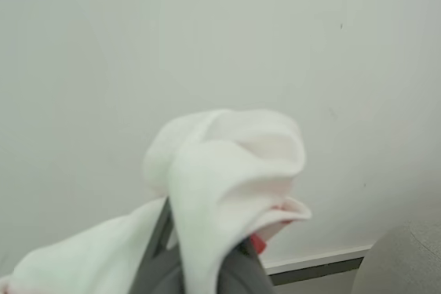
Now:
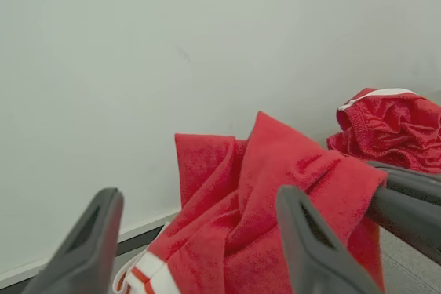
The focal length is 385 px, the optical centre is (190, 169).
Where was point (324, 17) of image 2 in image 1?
out of view
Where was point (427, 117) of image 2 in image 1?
out of view
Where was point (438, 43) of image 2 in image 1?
out of view
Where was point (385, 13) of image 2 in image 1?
out of view
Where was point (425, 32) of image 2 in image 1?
out of view
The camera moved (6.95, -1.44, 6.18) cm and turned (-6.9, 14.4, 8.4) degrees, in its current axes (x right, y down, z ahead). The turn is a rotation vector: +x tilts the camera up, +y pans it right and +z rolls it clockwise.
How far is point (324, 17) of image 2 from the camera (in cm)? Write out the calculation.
Same point in image 1: out of view, so can't triangulate
Estimated depth ≈ 87.5 cm
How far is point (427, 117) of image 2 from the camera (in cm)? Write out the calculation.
Same point in image 1: out of view, so can't triangulate
Estimated depth ≈ 52.7 cm
